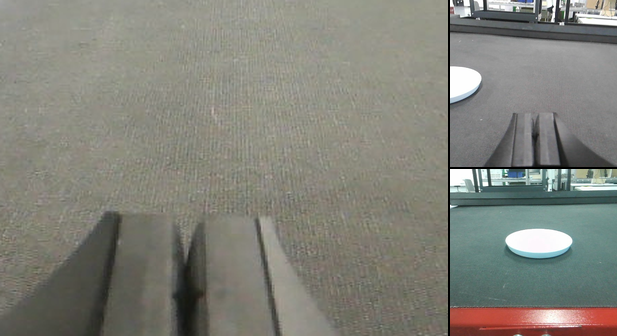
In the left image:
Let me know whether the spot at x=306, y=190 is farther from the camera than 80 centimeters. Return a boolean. false
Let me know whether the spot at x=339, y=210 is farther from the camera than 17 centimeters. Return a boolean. true
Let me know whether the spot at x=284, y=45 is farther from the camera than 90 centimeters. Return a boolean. false
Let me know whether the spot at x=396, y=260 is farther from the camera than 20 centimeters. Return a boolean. true
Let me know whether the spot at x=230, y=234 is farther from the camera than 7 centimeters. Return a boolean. true
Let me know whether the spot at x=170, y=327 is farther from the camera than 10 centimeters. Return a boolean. false
